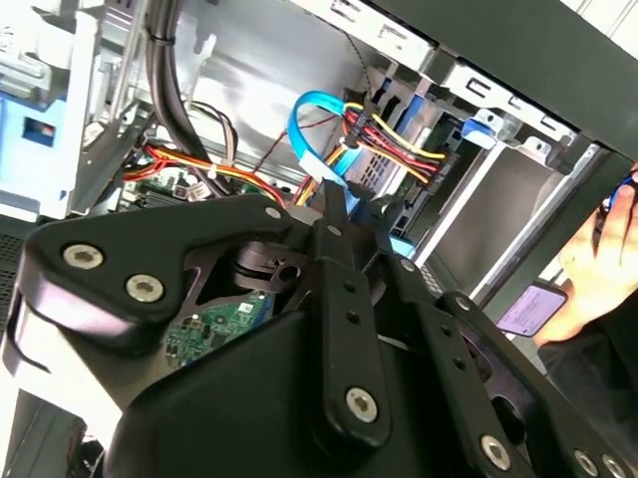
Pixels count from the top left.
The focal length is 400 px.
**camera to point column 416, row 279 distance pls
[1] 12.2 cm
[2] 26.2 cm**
[1]

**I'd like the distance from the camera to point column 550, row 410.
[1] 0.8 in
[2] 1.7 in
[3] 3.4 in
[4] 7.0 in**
[3]

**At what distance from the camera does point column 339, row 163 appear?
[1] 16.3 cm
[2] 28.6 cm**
[2]

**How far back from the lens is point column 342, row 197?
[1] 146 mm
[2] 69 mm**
[1]

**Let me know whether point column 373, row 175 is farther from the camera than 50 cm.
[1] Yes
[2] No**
[2]

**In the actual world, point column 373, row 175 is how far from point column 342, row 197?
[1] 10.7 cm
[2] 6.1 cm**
[1]

